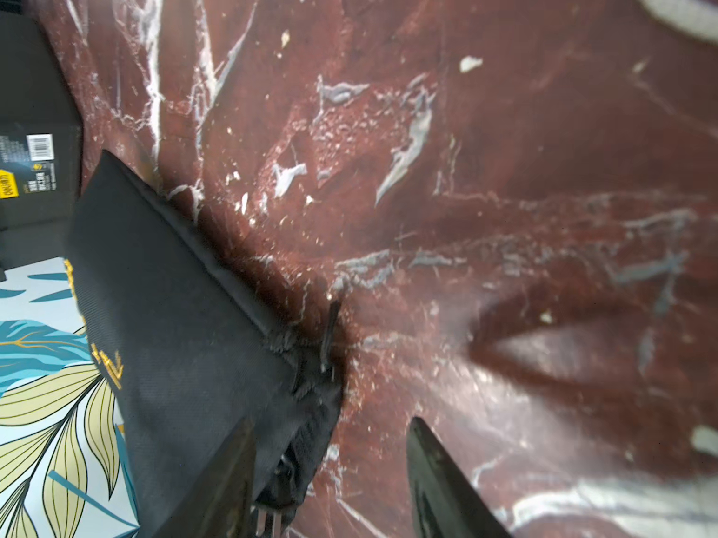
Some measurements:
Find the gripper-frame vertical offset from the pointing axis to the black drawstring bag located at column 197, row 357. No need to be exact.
Move 2 cm down.
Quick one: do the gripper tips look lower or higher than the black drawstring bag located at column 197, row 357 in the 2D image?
The gripper tips are lower in the 2D image.
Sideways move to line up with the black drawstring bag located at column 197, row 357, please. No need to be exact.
6 cm left or so.
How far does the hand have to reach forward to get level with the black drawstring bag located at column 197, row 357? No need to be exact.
I'd say 5 cm.
